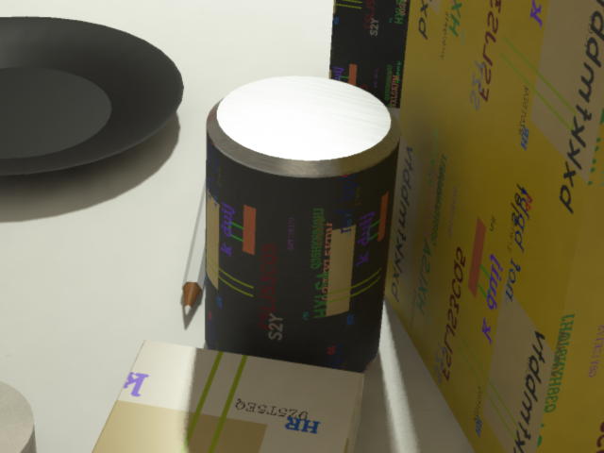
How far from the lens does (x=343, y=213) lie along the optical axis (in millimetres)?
481

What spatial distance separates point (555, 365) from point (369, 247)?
0.10 m

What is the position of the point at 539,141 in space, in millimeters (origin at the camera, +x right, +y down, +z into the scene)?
(76, -27, 419)

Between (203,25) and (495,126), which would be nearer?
(495,126)

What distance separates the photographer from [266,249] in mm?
489

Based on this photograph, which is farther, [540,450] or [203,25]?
[203,25]

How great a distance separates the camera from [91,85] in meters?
0.74

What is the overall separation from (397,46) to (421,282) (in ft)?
0.70

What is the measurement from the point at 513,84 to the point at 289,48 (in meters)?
0.38

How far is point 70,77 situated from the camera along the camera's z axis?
743mm

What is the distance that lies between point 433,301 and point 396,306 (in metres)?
0.05

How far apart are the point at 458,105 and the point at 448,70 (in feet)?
0.05

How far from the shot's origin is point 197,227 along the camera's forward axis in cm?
61.3

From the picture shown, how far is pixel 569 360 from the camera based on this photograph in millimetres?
430

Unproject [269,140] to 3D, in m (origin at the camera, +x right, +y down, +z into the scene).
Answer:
(-0.012, -0.032, 0.480)

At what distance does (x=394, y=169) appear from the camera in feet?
1.63

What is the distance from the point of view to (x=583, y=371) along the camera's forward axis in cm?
43.5

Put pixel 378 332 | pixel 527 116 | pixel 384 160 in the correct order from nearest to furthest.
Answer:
pixel 527 116 → pixel 384 160 → pixel 378 332

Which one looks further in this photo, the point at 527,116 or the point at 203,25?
the point at 203,25

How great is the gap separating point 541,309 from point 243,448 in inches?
4.56

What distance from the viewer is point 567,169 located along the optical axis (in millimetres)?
403

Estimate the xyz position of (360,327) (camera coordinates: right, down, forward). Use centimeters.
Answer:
(2.3, 4.0, 51.9)

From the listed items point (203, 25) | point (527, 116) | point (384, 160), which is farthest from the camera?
point (203, 25)
